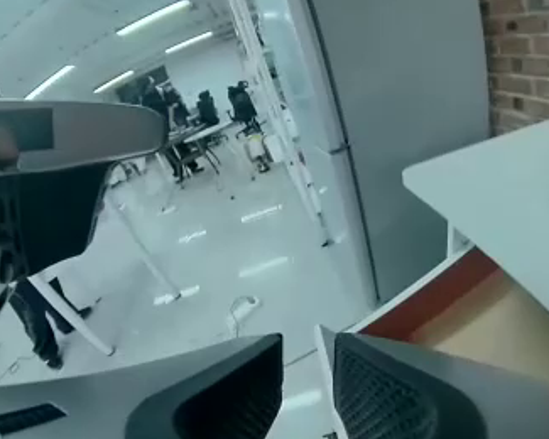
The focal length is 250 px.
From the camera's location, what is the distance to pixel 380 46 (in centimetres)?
48.6

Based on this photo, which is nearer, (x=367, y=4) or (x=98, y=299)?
(x=367, y=4)

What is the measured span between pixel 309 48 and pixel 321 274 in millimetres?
980

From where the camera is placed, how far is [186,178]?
12.020ft

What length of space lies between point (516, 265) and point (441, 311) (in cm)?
27.4

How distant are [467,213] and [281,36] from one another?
2.107 ft

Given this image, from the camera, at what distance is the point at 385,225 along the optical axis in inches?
28.65

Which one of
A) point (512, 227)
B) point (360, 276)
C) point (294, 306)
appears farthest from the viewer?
point (294, 306)

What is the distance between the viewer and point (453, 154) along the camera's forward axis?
0.278 metres

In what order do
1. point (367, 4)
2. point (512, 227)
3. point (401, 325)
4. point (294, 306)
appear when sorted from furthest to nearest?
1. point (294, 306)
2. point (367, 4)
3. point (401, 325)
4. point (512, 227)

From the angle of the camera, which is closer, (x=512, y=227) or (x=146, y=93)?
(x=512, y=227)

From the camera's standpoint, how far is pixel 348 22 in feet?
1.503

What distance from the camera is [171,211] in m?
2.712

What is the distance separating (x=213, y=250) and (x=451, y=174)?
1.650m

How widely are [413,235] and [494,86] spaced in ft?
1.848

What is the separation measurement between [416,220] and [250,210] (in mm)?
1466

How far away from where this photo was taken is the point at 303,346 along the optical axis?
3.075 ft

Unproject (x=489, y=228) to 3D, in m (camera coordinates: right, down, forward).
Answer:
(0.178, 0.010, 0.170)

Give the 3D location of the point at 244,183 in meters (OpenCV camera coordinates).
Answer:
(-0.317, -0.371, 2.618)

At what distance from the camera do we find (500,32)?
17.79 inches

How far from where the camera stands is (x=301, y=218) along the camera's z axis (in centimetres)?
168.0

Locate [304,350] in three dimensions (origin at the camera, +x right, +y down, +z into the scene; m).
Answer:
(0.108, 0.506, 0.923)

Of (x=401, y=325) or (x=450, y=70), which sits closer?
(x=401, y=325)
